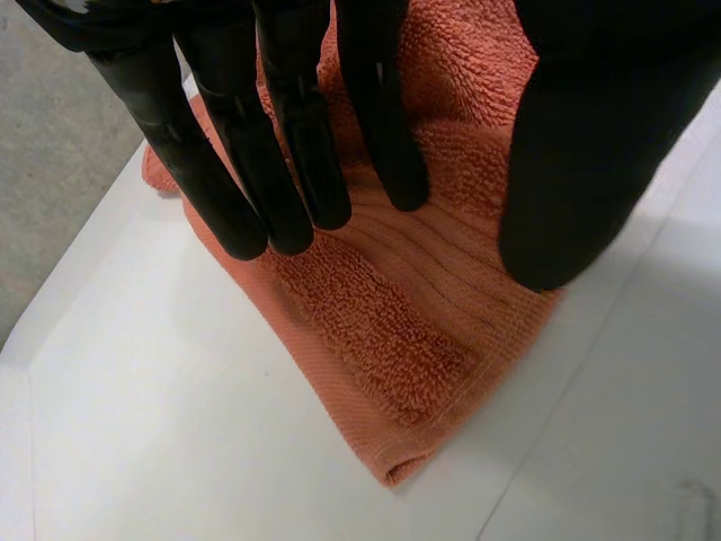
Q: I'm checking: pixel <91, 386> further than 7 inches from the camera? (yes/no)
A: yes
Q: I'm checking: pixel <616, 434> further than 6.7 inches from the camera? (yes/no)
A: no
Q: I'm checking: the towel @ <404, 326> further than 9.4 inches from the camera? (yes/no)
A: no
